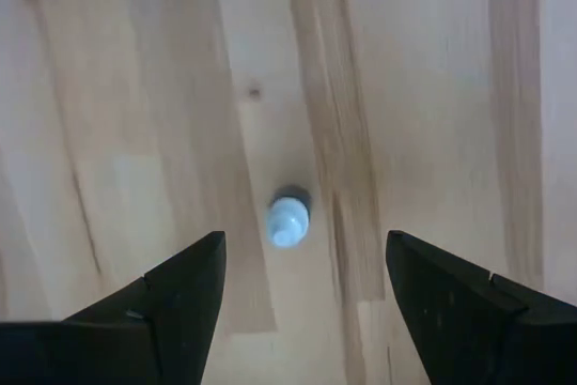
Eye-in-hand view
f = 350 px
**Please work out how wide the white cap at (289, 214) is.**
17 millimeters.

